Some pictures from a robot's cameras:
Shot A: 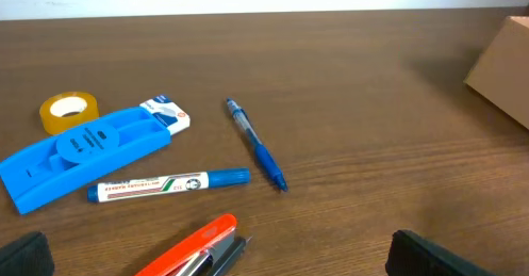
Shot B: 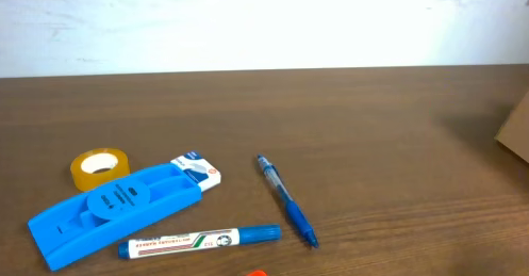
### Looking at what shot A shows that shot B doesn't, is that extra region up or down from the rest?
Down

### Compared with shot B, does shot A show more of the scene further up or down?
Down

